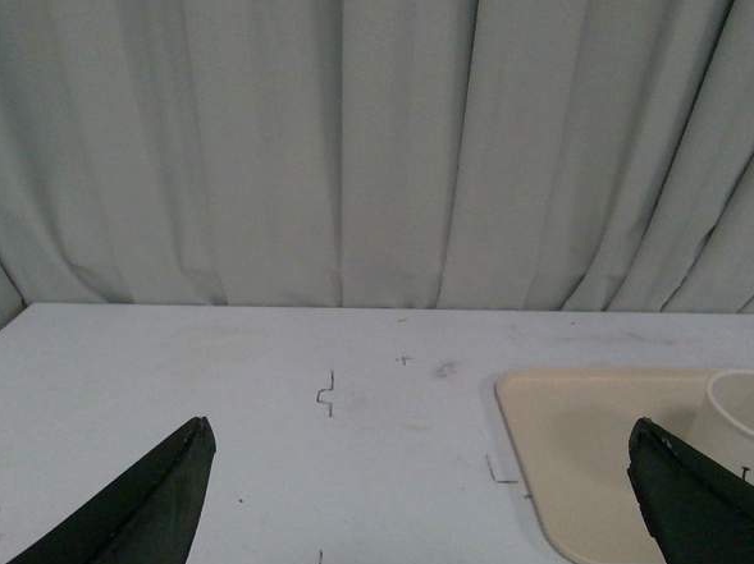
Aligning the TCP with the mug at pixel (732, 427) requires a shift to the right.
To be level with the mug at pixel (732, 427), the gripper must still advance 7 in.
